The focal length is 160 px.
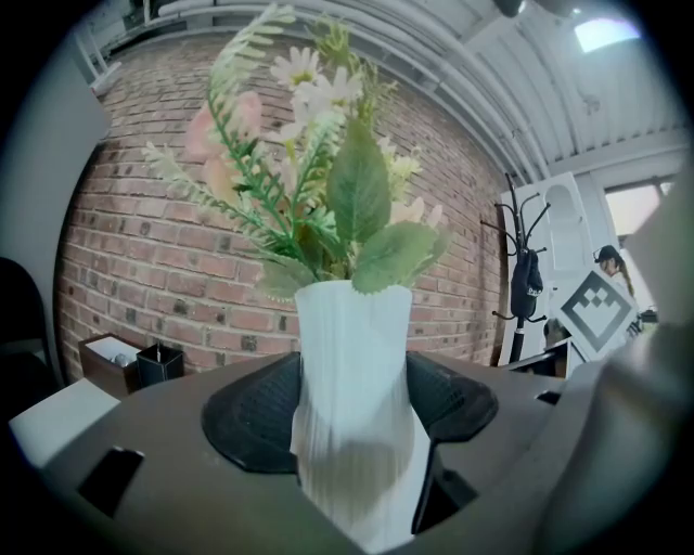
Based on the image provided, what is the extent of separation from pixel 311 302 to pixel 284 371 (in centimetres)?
3.5

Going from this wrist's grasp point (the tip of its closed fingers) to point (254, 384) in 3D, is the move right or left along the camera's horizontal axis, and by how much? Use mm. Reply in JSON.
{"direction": "left", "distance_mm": 43}

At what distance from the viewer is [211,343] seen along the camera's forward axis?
1.047ft

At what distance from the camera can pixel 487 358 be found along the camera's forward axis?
31.62 inches

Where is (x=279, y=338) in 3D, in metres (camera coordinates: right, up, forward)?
(-0.177, -0.160, 0.385)

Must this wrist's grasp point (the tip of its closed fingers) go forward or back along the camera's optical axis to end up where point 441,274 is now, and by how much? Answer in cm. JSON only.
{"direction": "forward", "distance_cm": 51.0}

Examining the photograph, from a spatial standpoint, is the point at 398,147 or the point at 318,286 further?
the point at 398,147

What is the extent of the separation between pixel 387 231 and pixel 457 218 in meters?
0.843

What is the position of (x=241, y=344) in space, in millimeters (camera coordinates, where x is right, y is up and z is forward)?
(-267, -170, 348)

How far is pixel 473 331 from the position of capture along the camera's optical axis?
0.717 metres

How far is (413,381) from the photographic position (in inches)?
2.93

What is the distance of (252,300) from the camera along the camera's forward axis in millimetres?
365

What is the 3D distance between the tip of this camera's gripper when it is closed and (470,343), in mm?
912

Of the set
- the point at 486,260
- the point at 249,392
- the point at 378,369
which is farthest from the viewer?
the point at 486,260

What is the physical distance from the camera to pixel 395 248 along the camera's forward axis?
0.233 ft

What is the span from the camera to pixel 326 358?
0.232ft

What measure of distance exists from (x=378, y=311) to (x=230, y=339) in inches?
16.88

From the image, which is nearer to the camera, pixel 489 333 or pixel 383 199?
pixel 383 199

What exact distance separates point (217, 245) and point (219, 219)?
6.7cm

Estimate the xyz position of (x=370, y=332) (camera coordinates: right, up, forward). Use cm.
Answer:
(1.0, -2.5, 7.1)

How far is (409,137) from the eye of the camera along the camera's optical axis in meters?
0.605

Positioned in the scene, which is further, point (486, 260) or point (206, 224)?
point (486, 260)

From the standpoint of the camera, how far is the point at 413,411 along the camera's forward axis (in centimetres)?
7.3

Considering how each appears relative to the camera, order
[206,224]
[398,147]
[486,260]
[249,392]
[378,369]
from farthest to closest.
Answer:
[486,260], [398,147], [206,224], [378,369], [249,392]

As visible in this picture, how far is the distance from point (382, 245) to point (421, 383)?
0.229 ft

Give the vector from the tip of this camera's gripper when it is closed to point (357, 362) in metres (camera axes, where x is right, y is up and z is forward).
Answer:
(-0.004, 0.015, -0.042)

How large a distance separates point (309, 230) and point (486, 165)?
67.75 inches
